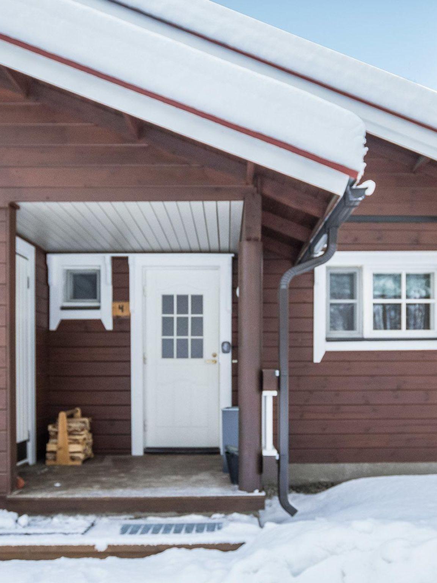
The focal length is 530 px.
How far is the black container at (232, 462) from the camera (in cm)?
412.1
